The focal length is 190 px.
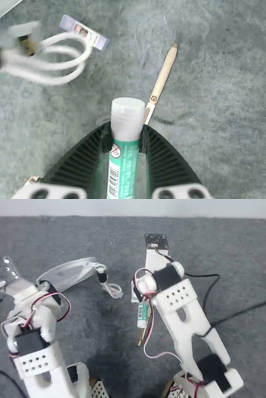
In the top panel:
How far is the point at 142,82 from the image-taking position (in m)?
0.25

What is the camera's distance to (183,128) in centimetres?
25.0

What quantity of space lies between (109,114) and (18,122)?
147 millimetres

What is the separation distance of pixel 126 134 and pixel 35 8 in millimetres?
231

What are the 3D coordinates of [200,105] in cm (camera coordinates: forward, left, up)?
(24.1, -8.2, -0.8)

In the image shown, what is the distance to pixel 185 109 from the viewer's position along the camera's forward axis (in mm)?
244

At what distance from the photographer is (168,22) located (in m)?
0.23

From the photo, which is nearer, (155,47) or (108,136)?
(108,136)

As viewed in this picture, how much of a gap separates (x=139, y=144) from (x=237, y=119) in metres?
0.17

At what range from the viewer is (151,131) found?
0.12 m

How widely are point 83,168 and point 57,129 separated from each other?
0.21m

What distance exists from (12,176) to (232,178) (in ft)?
1.12

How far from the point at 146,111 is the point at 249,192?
0.18 meters

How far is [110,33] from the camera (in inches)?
9.42

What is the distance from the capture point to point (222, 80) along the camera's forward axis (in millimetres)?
231

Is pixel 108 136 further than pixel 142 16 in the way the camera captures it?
No

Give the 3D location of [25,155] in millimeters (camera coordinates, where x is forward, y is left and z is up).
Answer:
(298, 177, -88)

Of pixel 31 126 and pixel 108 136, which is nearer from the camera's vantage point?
pixel 108 136

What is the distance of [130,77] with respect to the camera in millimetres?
247

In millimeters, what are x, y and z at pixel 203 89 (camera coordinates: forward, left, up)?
(236, -85, 13)

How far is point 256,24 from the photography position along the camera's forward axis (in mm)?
214
